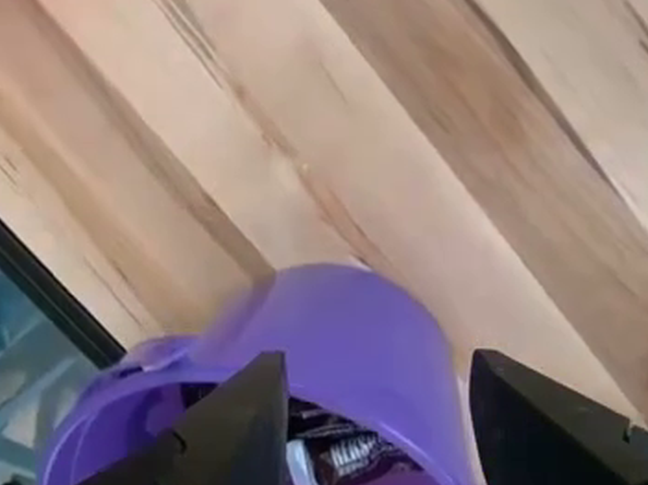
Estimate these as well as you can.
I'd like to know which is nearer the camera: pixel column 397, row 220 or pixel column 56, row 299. pixel column 397, row 220
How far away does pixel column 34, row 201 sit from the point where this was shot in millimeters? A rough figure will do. 283
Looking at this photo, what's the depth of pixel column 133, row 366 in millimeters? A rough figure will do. 166
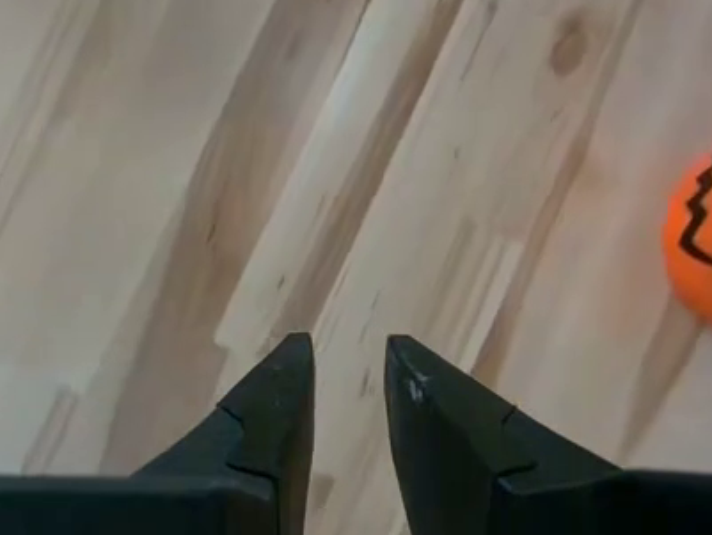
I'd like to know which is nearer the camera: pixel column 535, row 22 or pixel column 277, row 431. pixel column 277, row 431
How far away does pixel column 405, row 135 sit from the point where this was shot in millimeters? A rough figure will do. 302
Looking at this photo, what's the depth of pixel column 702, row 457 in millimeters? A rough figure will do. 354
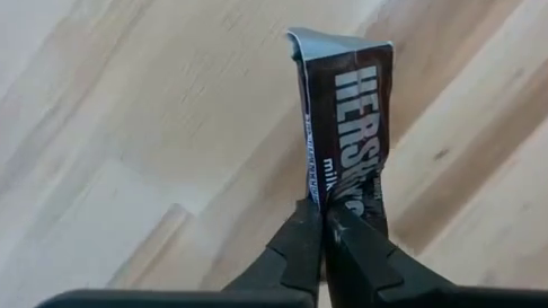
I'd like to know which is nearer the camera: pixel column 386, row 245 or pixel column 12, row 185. pixel column 386, row 245
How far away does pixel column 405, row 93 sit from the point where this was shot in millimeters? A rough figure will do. 147
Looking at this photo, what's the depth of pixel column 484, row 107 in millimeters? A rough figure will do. 149
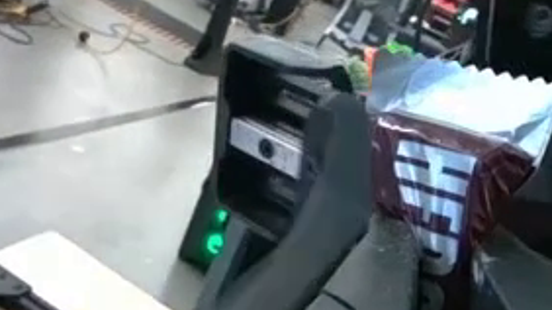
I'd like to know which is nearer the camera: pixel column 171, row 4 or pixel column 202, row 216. pixel column 202, row 216
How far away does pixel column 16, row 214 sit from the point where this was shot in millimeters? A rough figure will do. 2397
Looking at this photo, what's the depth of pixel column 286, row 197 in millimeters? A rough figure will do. 187
